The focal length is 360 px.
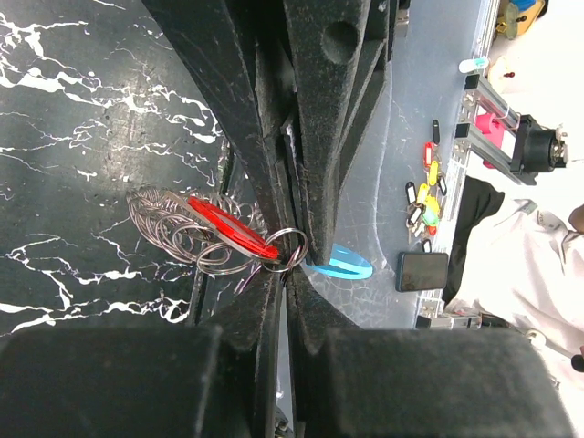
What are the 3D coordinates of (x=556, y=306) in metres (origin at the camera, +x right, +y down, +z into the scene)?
(0.671, 0.209, 0.875)

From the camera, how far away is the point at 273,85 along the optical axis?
10.1 centimetres

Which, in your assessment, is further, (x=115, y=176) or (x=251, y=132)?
(x=115, y=176)

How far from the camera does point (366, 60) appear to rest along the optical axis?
11.5 cm

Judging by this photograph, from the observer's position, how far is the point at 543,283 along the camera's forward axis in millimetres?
889

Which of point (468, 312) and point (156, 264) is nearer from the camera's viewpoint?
point (156, 264)

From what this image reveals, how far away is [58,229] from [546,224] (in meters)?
1.10

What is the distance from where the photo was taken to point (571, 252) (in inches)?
35.47

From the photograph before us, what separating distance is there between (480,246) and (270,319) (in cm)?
100.6

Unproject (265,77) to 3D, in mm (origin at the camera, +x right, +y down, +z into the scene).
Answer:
(-5, -39, 96)

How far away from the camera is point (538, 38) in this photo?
2012mm

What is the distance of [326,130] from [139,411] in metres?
0.08

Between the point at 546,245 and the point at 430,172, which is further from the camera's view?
the point at 546,245

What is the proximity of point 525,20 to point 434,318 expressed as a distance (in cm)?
210.6

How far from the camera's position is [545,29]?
200.2 cm

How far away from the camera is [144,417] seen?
2.9cm

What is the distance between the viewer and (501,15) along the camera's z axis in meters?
2.05
